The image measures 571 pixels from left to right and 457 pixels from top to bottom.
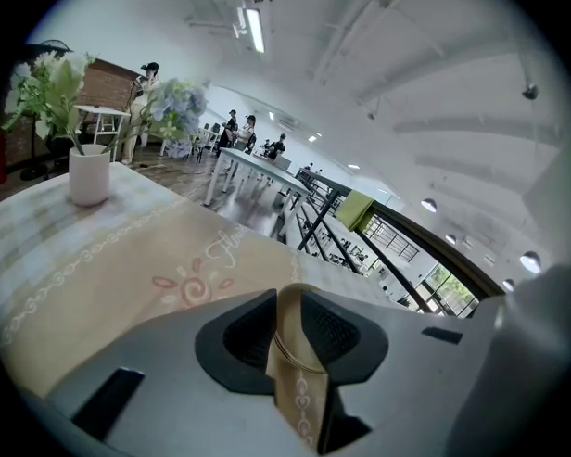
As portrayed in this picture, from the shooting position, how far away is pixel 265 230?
1930 millimetres

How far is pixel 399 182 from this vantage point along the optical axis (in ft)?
12.058

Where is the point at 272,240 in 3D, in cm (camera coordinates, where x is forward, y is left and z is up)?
(35.8, 3.5, -3.1)

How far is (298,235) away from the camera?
6.564 ft

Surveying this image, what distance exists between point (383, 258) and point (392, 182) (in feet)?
15.035

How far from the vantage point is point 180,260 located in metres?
0.178

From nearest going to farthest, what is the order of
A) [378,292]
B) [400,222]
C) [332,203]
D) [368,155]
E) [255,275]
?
[255,275], [378,292], [400,222], [332,203], [368,155]

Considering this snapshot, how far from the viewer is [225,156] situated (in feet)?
4.536

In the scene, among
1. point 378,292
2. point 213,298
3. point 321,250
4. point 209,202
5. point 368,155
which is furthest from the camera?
point 368,155

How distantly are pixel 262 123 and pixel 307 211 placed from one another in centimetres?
471.9

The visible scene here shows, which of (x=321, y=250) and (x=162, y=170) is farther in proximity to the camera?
(x=162, y=170)

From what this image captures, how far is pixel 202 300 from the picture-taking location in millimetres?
153

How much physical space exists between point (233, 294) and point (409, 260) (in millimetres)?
7668

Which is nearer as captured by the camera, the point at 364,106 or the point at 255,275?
the point at 255,275

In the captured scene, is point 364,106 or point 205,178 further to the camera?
point 364,106

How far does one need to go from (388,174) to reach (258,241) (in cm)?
498.1

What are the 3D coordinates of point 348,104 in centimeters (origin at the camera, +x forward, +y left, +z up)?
(277.4, -167.2, 332.1)

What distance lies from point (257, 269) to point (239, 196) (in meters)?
2.401

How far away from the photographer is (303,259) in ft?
1.181

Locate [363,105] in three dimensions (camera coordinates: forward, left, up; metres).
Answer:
(2.593, -2.035, 3.198)

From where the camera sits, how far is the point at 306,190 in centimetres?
165.4

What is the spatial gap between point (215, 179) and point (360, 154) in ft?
12.915

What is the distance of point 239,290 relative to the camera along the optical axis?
19.6 cm
